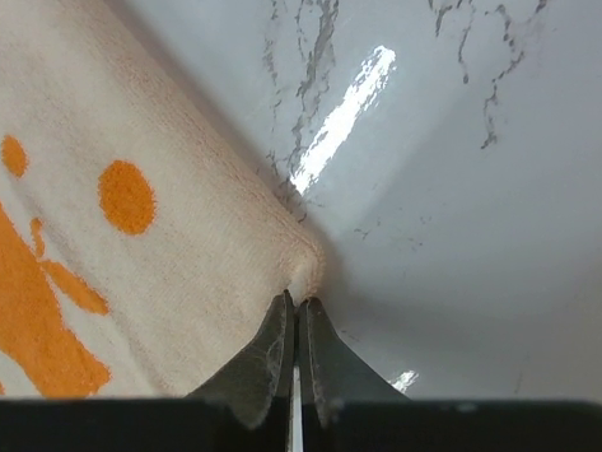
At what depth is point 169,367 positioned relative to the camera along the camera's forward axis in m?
0.18

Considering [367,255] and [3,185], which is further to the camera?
[3,185]

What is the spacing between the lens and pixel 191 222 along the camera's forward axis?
6.45 inches

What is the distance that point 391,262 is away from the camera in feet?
0.45

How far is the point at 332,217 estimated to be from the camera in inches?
5.68

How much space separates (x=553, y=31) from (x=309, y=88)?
0.06m

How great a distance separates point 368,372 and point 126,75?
12.7cm

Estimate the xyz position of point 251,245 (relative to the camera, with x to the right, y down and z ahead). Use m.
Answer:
(-0.015, 0.006, 0.155)

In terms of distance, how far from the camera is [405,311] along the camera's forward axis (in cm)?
13.8

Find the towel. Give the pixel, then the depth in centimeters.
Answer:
(91,127), 17.6 centimeters

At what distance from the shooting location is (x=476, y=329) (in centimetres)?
13.0

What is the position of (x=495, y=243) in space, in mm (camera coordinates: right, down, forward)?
(49, 4, 123)

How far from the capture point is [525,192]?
4.64 inches

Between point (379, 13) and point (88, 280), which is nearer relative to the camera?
point (379, 13)

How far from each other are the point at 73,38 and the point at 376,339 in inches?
5.59

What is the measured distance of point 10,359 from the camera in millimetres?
231

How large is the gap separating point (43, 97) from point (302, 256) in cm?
11.6

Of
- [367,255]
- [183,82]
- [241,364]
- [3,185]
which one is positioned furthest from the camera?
[3,185]
